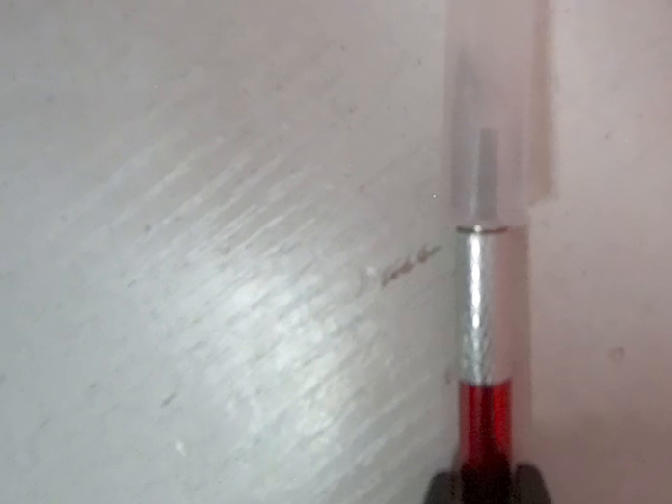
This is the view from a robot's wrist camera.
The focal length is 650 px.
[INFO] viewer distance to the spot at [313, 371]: 4.2 in
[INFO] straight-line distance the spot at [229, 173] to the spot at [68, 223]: 1.0 in
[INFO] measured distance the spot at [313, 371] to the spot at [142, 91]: 1.8 in
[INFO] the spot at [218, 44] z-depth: 3.9 in
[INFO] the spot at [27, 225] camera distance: 4.5 in
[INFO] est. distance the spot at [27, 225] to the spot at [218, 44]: 1.6 in
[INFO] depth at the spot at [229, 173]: 4.1 in
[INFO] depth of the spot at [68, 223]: 4.4 in
